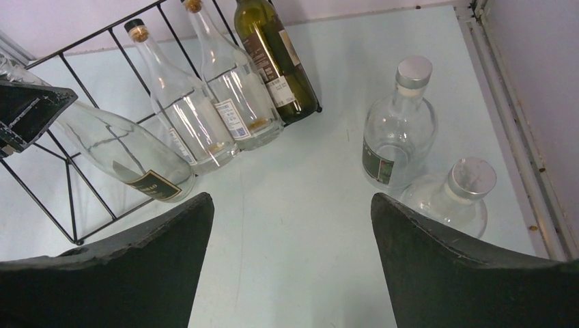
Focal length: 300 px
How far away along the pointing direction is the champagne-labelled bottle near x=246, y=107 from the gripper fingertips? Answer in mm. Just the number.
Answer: 284
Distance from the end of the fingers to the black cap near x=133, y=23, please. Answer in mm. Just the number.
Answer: 431
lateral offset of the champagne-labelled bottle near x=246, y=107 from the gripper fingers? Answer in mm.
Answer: left by 72
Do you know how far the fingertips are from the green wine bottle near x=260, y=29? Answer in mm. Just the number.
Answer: 398
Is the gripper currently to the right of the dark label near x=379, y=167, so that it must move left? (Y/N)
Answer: N
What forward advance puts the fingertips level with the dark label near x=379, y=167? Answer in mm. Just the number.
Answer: 177
